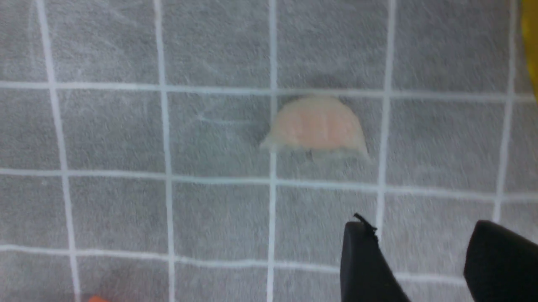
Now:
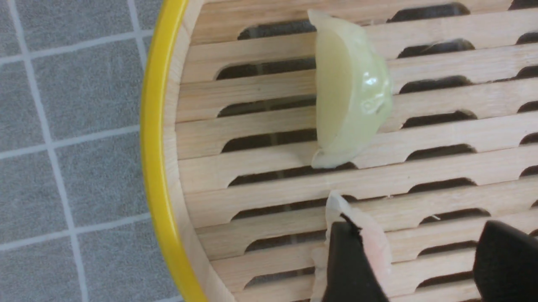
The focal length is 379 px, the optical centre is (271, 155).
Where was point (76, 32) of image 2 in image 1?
out of view
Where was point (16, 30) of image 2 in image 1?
out of view
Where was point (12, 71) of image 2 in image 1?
out of view
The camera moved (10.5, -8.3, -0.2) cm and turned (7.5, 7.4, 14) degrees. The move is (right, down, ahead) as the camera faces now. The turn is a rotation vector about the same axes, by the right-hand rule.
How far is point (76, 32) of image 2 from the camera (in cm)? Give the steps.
Same point in image 1: out of view, so can't triangulate
Depth ≈ 15.8 cm
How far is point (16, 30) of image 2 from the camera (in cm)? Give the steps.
Same point in image 1: out of view, so can't triangulate
Depth ≈ 15.5 cm
